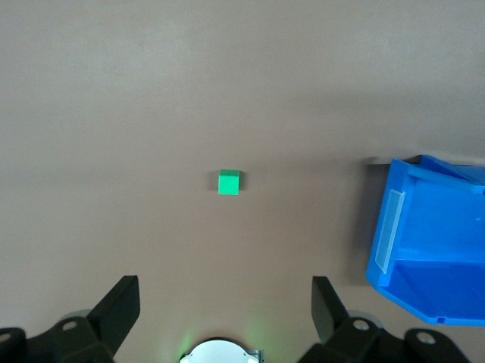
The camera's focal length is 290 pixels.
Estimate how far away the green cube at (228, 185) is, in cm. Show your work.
Real size ≈ 4.3 cm
Edges: (228, 194), (229, 170)
Apparent size = √((229 − 228)² + (194 − 170)²) = 24 px
Distance = focal length × real size ÷ apparent size = 290 × 4.3 ÷ 24 = 52.0 cm
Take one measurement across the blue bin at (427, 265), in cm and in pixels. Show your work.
Real size ≈ 27.3 cm
Edges: (425, 156), (425, 321)
Apparent size = 321 − 156 = 165 px
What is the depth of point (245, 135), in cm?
50.4
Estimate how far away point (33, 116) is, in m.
0.50
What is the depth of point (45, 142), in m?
0.52
